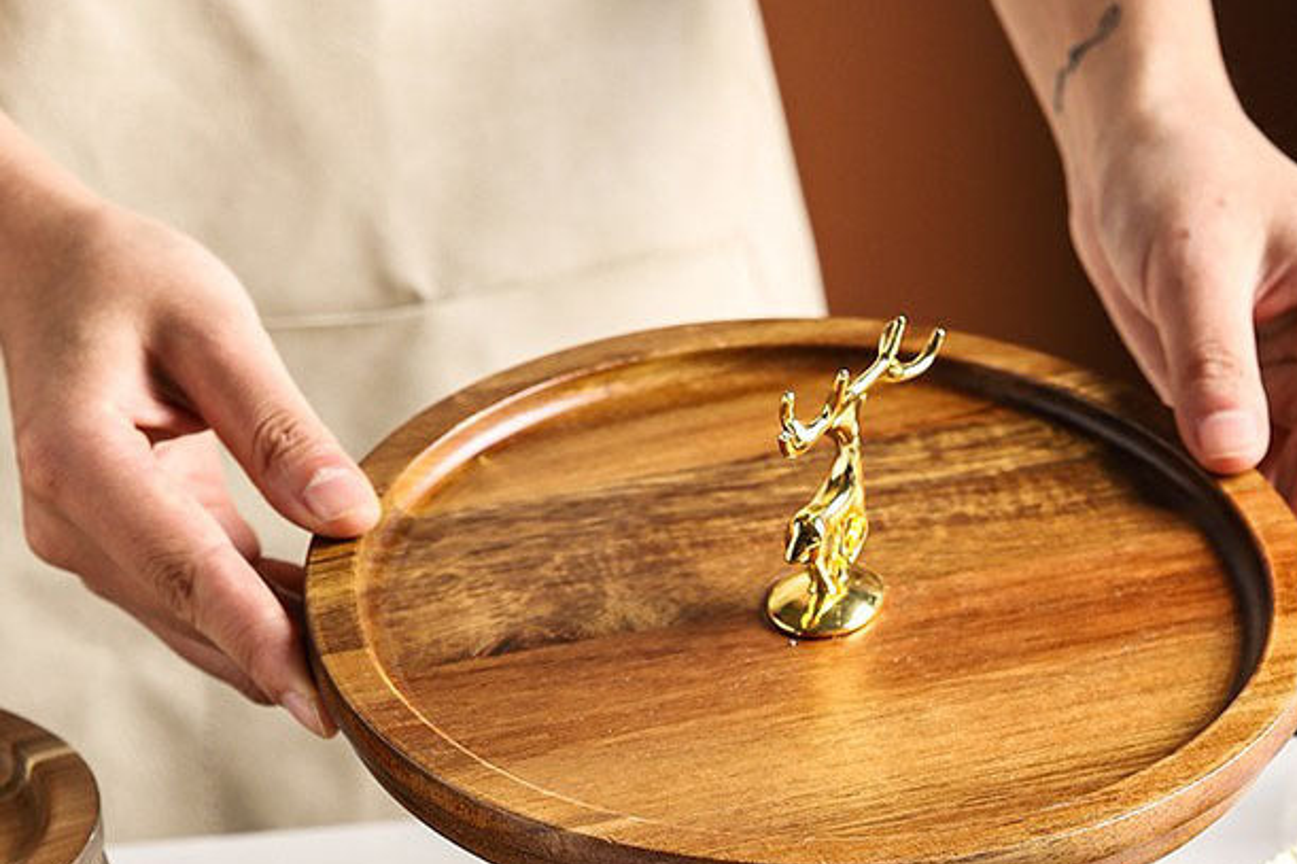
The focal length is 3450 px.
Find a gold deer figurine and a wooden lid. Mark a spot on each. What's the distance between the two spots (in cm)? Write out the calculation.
Gold deer figurine: at (835, 504), depth ~ 75.2 cm
Wooden lid: at (758, 737), depth ~ 72.0 cm
Difference in the image plane ~ 5.4 cm
Depth difference = 75.2 - 72.0 = 3.2 cm
Straight-line distance = sqrt(difference in the image plane**2 + depth difference**2) = sqrt(5.4**2 + 3.2**2) = 6.3 cm
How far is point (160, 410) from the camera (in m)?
0.851
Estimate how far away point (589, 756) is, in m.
0.714
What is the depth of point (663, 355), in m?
0.859
